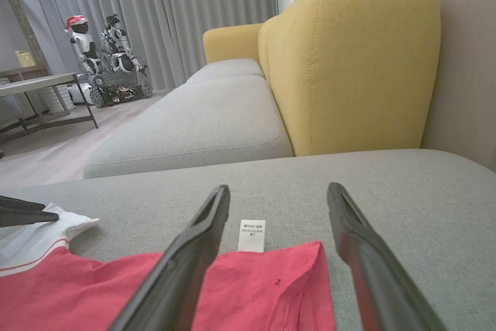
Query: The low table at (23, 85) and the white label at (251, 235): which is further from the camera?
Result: The low table
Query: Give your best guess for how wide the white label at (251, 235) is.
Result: 2.6 cm
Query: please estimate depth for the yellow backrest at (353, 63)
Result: 48.7 cm
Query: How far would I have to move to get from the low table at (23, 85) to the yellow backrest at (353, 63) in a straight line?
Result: 229.6 cm
